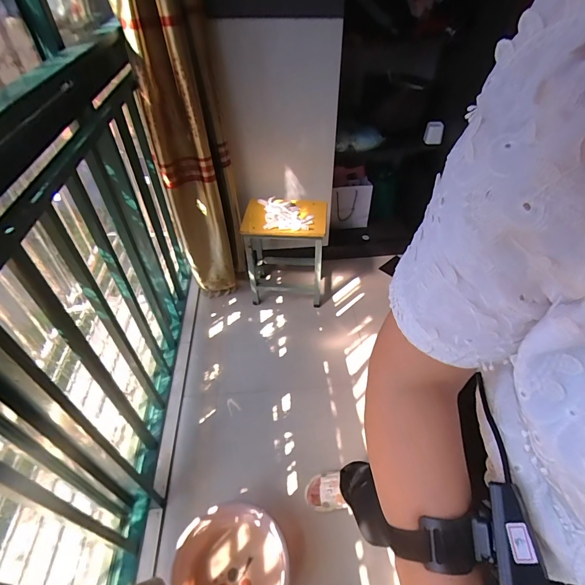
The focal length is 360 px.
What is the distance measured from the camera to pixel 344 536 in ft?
3.355

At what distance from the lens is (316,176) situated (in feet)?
5.399

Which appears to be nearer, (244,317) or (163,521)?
(163,521)

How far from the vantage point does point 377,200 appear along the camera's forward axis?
5.643ft

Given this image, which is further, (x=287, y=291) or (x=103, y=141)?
(x=287, y=291)

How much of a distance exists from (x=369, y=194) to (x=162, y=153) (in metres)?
0.954

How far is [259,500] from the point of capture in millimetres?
1068

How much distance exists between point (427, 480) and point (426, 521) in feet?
0.092

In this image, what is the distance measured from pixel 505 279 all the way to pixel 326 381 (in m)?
1.227

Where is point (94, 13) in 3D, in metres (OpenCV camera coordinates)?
(-0.629, -0.885, 1.133)

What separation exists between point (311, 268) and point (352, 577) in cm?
117.5

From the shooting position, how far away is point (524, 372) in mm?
178

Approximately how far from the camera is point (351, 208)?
171.1 centimetres

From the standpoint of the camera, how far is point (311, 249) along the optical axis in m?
1.720

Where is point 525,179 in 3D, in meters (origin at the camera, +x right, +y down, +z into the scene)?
(0.094, -0.045, 0.144)

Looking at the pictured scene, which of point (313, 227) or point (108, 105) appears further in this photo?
point (313, 227)

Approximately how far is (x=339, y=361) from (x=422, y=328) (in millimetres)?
1218

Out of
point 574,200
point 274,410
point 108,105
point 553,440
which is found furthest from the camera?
point 274,410

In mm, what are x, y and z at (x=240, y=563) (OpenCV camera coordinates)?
(-145, 754, 996)

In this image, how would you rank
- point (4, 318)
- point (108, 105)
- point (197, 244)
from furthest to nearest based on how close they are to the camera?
point (197, 244), point (108, 105), point (4, 318)

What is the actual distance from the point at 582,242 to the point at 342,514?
1.142 m

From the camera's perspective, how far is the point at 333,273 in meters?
1.689

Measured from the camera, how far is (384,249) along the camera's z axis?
1.740 metres
